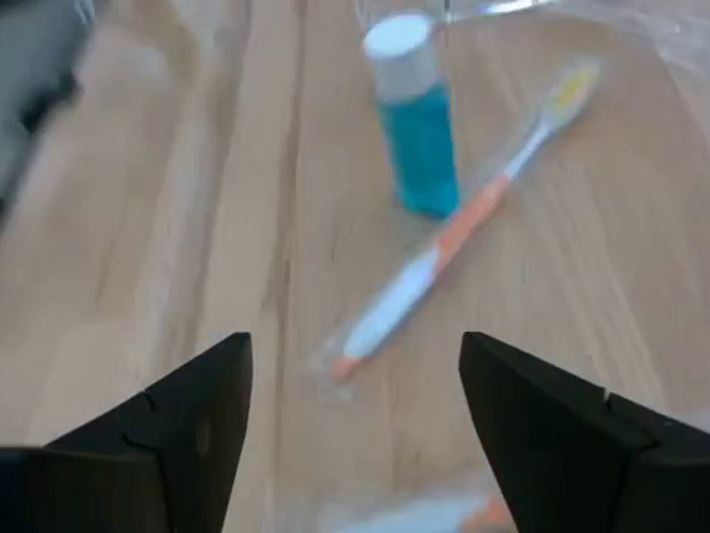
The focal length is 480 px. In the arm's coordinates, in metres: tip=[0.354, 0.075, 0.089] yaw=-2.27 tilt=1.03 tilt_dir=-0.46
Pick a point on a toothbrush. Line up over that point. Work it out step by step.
Toothbrush: pixel (456, 245)
Where the gripper would land: (422, 450)
Gap right in the picture: about 0.026 m
Gap up in the picture: about 0.081 m
Picture right, in the arm's axes = (cos(yaw), sin(yaw)) = (cos(-2.27), sin(-2.27)) = (-0.644, -0.765)
Picture up, in the arm's axes = (-sin(yaw), cos(yaw)) = (0.765, -0.644)
Move = gap right * picture right + gap up * picture up = 0.026 * (-0.644, -0.765) + 0.081 * (0.765, -0.644) = (0.045, -0.072) m
Target = tip + move = (0.354, 0.075) + (0.045, -0.072) = (0.399, 0.003) m
Distance to move = sqrt(0.045^2 + (-0.072)^2) = 0.085 m
Lined up before the move (within 0.02 m)? 0.085 >= 0.02, so no
